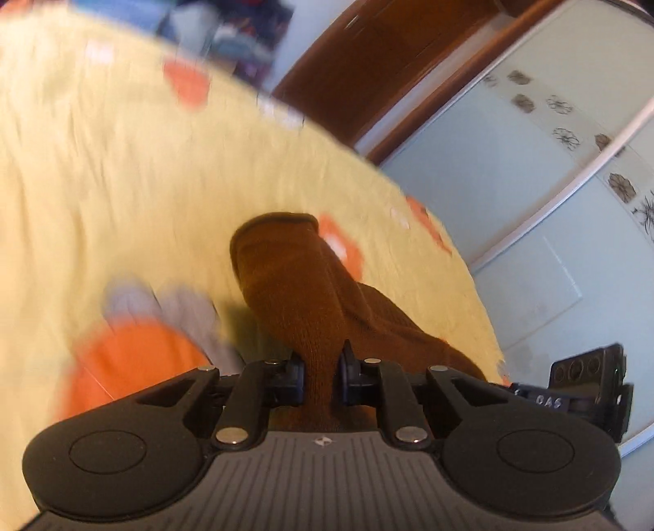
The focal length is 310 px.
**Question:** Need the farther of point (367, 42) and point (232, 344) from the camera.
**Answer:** Point (367, 42), by depth.

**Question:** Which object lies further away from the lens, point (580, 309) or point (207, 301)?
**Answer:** Point (580, 309) is the more distant one.

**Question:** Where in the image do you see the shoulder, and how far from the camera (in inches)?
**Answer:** The camera can't see the shoulder from here.

